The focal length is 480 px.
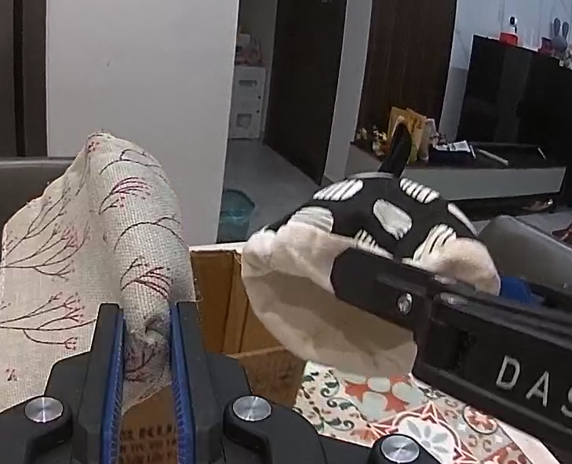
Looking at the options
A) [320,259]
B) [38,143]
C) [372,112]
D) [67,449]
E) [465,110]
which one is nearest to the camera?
[67,449]

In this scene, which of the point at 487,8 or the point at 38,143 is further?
the point at 487,8

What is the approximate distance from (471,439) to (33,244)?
0.499 m

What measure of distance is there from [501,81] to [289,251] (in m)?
3.343

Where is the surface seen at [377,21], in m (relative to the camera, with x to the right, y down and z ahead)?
(0.573, -1.145, 2.513)

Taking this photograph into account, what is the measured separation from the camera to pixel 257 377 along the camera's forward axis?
33.2 cm

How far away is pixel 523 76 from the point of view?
119.42 inches

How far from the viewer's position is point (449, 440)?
47.6 cm

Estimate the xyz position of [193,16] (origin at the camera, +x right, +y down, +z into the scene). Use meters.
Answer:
(-0.259, -0.660, 1.359)

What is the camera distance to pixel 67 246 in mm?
149

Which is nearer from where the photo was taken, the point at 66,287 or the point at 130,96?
the point at 66,287

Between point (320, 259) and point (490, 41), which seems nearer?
point (320, 259)

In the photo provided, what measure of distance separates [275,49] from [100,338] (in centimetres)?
379.9

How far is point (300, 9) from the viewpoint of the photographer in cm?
324.8

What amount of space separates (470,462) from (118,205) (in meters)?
0.479

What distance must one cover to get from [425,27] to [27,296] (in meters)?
2.954

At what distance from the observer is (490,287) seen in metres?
0.152

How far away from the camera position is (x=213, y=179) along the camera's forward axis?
1.648 m

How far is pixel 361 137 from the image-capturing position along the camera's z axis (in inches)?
108.53

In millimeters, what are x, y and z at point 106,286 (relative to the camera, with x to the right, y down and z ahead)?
(-50, 16, 129)

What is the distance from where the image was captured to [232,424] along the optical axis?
0.079 meters

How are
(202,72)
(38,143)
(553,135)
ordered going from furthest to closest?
(553,135)
(202,72)
(38,143)

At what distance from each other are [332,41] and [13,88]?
2165 mm
